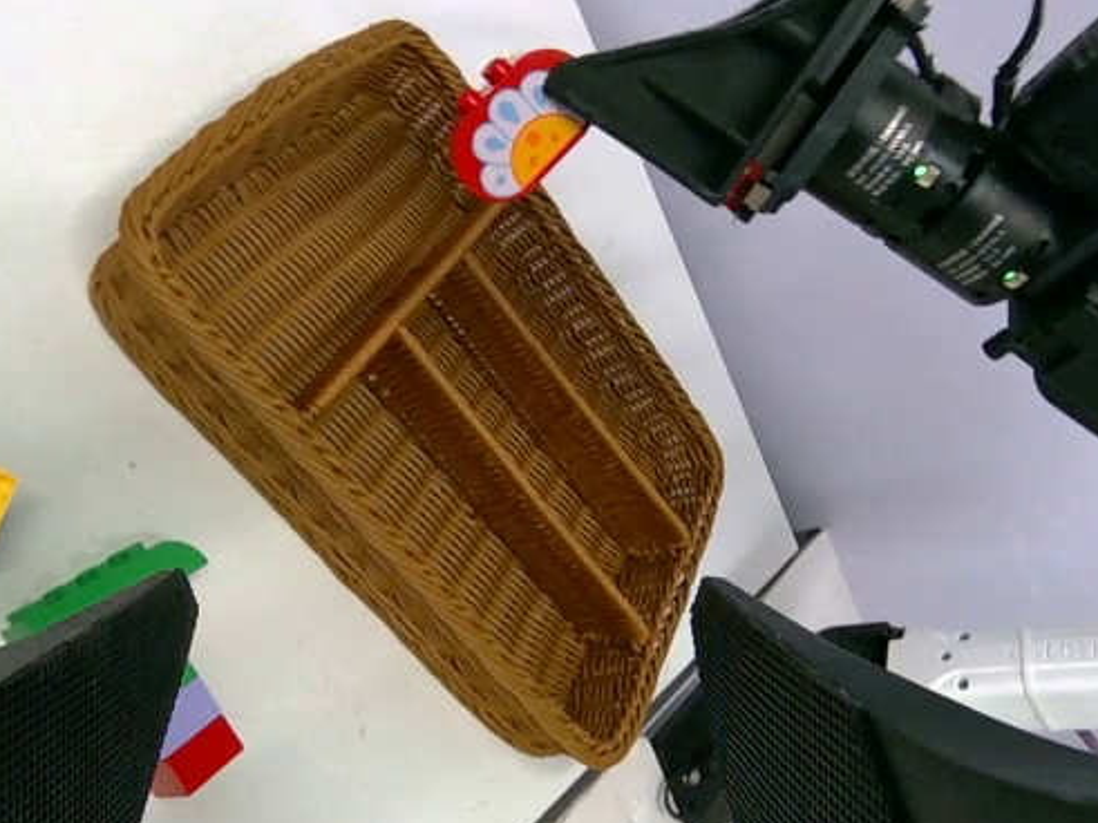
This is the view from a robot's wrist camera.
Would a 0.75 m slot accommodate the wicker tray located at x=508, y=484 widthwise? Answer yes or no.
Yes.
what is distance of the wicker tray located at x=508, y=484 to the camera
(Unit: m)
Close to 0.511 m.
